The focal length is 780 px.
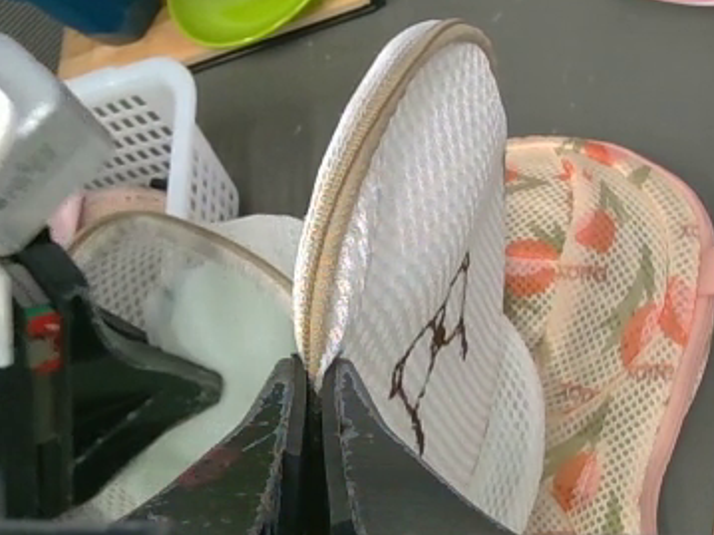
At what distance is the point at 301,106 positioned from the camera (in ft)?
1.71

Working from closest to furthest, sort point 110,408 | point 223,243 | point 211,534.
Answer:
point 211,534
point 110,408
point 223,243

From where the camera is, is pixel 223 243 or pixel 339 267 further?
pixel 223 243

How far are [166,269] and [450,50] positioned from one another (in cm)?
17.6

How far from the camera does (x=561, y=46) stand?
44.6cm

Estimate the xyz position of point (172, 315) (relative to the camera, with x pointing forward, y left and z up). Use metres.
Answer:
(0.311, 0.074, -0.019)

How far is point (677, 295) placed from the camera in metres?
0.34

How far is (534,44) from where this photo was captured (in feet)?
1.49

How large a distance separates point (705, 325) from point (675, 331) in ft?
0.04

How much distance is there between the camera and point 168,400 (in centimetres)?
29.4

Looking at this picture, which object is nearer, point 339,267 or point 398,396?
point 339,267

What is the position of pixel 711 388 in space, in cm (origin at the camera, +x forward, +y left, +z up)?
(35.4, -16.0, -5.5)

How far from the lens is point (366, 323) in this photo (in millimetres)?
146

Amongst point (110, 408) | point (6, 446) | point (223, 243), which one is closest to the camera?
point (6, 446)

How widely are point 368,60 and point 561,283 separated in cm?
22.7

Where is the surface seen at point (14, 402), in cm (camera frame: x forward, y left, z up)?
(20.9, 9.3, -3.7)

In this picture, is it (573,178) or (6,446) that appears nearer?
(6,446)

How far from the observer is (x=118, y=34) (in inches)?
23.29

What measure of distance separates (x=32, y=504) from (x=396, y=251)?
0.509ft

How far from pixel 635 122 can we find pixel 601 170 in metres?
0.05

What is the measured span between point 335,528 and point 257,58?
1.688 ft

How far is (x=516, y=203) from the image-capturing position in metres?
0.38

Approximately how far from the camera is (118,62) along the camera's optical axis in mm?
605
